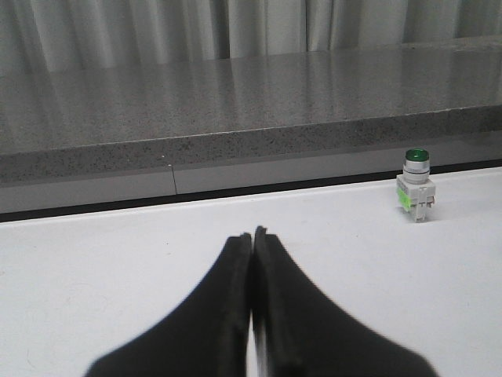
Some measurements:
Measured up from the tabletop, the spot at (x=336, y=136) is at 7.5 cm.
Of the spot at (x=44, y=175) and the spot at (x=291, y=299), the spot at (x=291, y=299) is higher.
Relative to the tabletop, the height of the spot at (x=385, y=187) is 0.0 cm.
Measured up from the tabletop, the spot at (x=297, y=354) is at 20.8 cm.
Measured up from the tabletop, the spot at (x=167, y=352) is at 20.9 cm.
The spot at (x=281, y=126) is 9.6 cm above the tabletop.
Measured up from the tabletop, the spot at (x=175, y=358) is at 20.9 cm.
